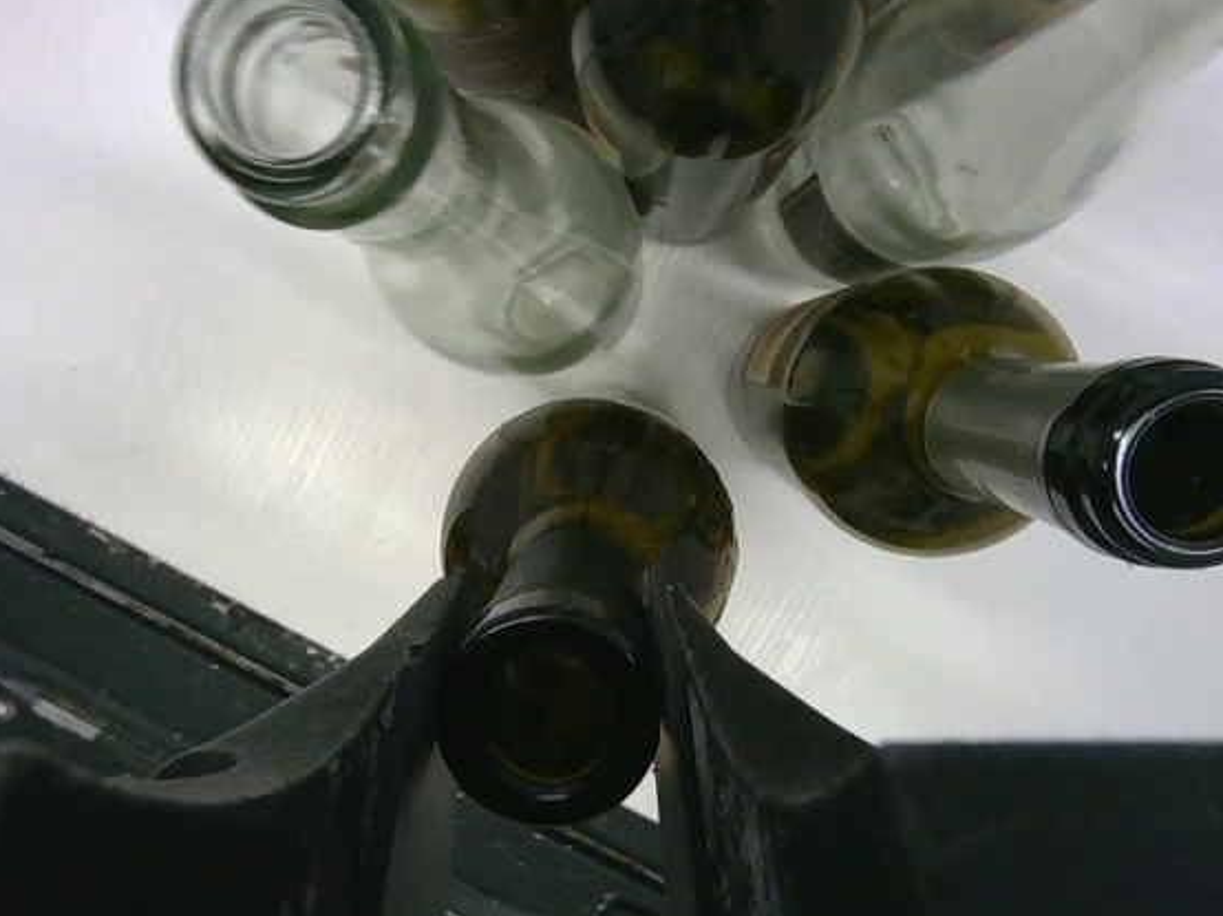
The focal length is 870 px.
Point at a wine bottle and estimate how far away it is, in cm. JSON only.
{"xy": [709, 47], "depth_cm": 18.8}
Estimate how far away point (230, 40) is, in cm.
10.4
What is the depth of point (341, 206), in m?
0.11
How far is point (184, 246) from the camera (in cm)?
40.6
